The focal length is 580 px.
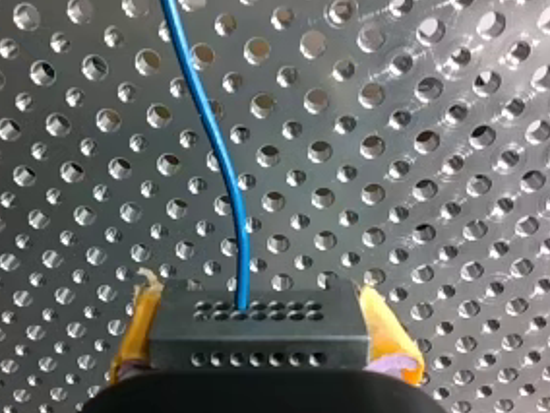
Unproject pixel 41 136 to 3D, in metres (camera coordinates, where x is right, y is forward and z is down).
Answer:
(-0.092, 0.227, -0.027)

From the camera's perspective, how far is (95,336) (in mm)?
274

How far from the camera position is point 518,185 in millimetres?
233

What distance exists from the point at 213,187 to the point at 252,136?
0.027 meters

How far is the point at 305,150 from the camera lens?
22.8 cm

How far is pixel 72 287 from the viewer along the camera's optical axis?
0.261 metres

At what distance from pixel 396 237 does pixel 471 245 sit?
31 mm

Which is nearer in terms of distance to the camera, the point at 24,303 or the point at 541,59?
the point at 541,59

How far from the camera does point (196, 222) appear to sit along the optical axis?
0.244 m

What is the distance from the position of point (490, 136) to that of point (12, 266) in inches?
8.24

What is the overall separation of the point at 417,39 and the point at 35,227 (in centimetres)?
17.0

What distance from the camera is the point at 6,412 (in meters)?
0.301

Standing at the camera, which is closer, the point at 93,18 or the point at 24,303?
the point at 93,18

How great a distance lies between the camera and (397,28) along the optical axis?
207 millimetres

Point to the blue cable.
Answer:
(219, 146)

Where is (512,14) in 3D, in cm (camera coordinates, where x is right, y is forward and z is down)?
(8.0, 20.5, -6.5)

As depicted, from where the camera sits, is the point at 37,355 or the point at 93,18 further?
the point at 37,355

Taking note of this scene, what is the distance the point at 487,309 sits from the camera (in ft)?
0.857

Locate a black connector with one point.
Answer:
(258, 322)
